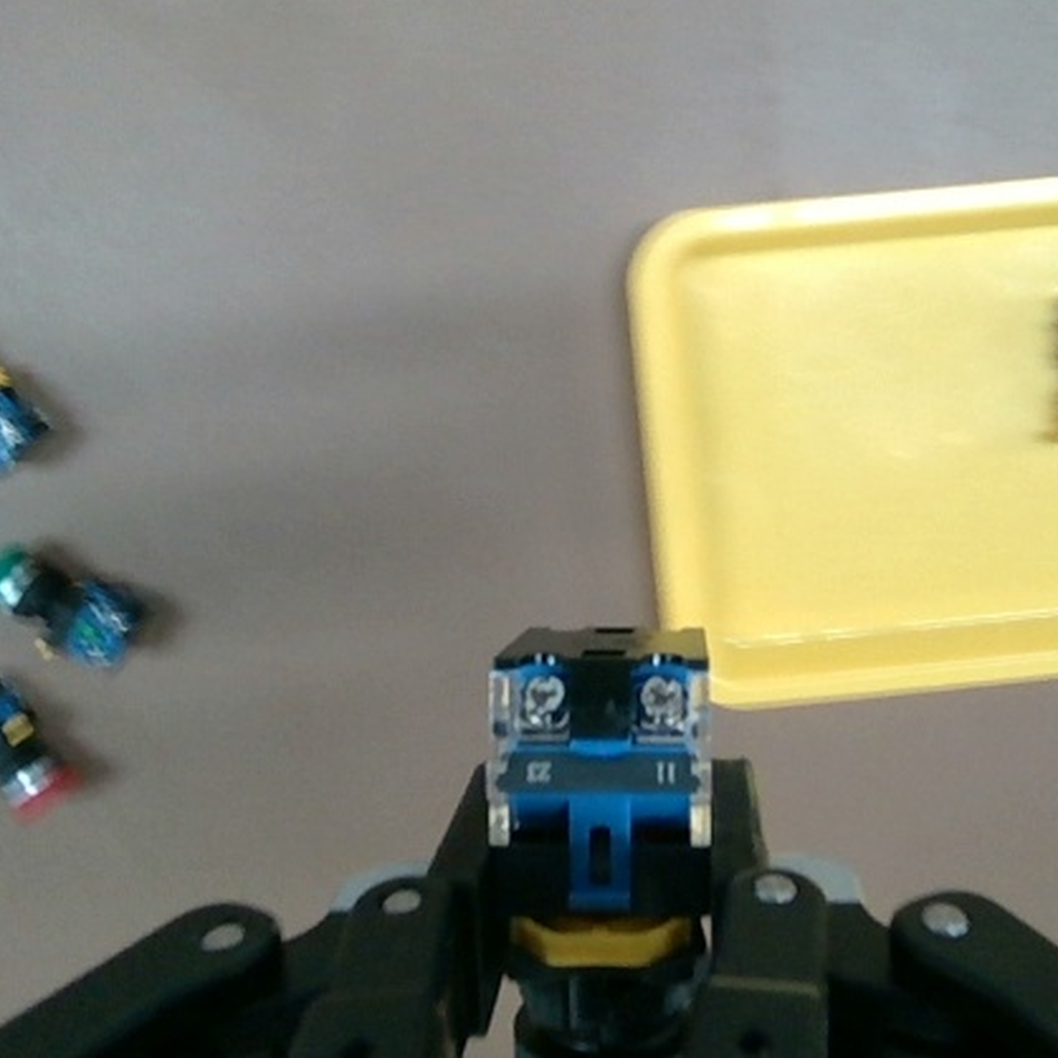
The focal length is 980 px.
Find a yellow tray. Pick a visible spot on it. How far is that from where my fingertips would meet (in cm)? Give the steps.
Where the fingertips would meet: pixel (612, 811), depth ≈ 16.4 cm
Yellow tray: pixel (882, 525), depth ≈ 54.1 cm
Ahead = object depth - fingertip depth = 54.1 - 16.4 = 37.7 cm
Right of the fingertips ≈ 12.4 cm
Down from the fingertips ≈ -2.1 cm
Total distance = √(ahead² + right² + down²) = √(37.7² + 12.4² + (-2.1)²) = 39.7 cm
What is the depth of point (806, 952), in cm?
10.3
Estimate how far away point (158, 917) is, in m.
0.593
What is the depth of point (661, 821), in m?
0.138
